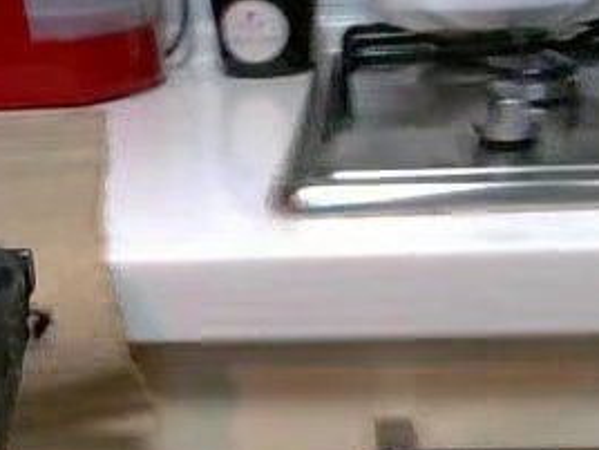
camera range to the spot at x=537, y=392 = 34.6 centimeters
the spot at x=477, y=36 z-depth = 65.8 centimeters
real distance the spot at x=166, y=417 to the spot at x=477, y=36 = 40.9 centimeters
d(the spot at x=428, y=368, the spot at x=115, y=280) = 12.3 centimeters
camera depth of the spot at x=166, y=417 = 36.1 centimeters
